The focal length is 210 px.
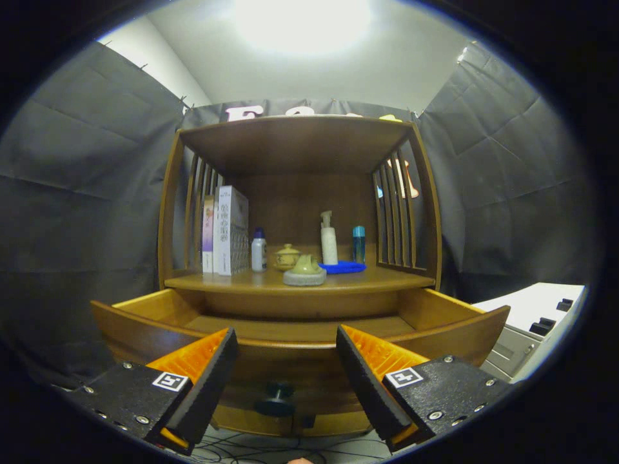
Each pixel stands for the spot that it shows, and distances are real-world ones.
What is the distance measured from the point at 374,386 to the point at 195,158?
0.59 meters

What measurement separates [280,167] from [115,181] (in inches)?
30.55

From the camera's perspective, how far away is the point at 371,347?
11.0cm

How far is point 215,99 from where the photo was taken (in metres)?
2.04

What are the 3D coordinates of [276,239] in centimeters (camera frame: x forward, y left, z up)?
(68.7, 10.8, -2.8)

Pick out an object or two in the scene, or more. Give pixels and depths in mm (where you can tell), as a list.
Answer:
- small yellow lidded jar (287, 256): 556 mm
- blue cap (259, 233): 557 mm
- top shelf (296, 139): 466 mm
- blue dish (343, 267): 522 mm
- white pump bottle (329, 238): 606 mm
- countertop (367, 281)

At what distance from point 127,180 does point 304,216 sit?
0.87 m

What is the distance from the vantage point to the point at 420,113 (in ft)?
4.14

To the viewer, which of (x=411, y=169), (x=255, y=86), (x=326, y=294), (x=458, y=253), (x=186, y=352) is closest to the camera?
(x=186, y=352)

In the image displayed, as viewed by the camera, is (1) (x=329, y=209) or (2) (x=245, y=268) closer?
(2) (x=245, y=268)

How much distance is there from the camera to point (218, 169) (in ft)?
1.98

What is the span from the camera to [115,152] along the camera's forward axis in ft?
1.96

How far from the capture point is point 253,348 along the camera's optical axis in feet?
0.47

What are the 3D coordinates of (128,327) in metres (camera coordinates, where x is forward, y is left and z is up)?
(0.142, 0.194, -0.120)

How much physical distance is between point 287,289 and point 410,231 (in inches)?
12.23

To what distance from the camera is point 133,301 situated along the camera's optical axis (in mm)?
226

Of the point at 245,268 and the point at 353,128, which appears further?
the point at 245,268

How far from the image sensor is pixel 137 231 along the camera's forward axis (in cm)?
73.9
